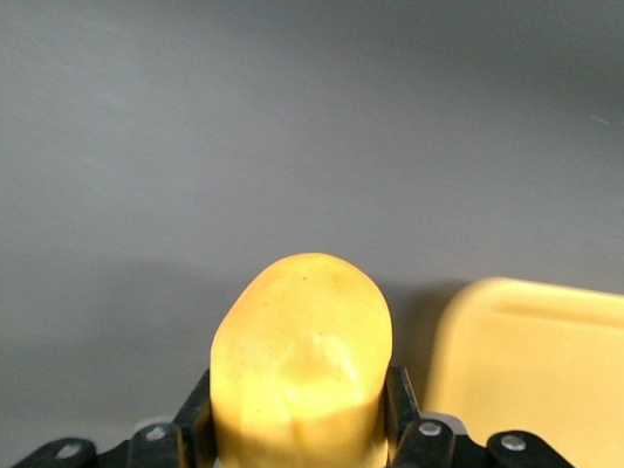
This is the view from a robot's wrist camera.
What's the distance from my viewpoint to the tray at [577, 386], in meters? 0.286 meters
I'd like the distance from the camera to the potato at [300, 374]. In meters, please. 0.126 meters
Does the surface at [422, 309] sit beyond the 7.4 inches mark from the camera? Yes
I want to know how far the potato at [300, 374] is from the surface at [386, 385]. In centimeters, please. 3.4 centimeters
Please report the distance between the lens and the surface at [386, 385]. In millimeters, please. 144 millimeters
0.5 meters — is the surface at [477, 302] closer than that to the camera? Yes
